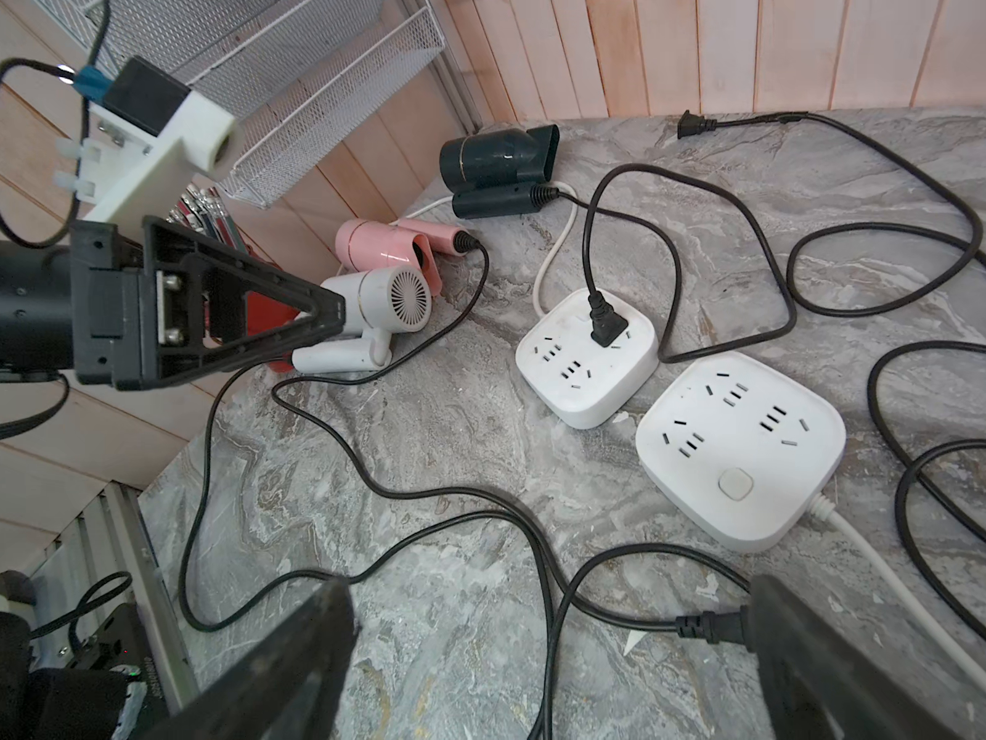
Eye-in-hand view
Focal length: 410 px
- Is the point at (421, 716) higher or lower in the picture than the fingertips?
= lower
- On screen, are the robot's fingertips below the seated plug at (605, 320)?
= yes
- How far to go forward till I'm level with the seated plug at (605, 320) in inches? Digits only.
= 8.9
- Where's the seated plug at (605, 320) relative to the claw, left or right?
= right
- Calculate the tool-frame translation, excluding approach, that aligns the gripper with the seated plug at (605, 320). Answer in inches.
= right 1.4 / down 0.9
